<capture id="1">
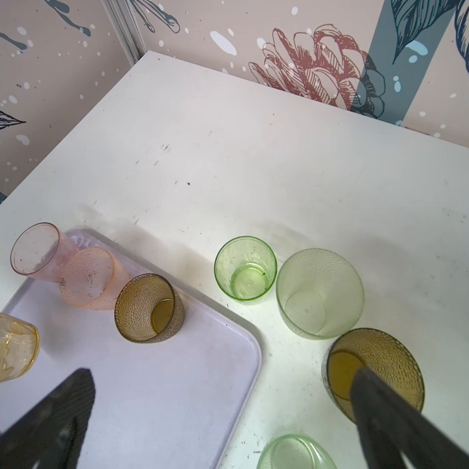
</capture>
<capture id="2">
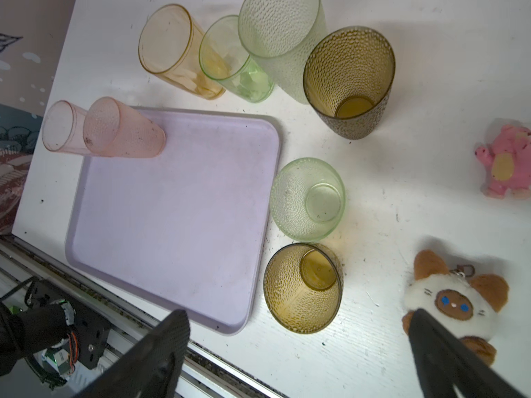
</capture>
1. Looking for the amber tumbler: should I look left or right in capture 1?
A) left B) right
A) left
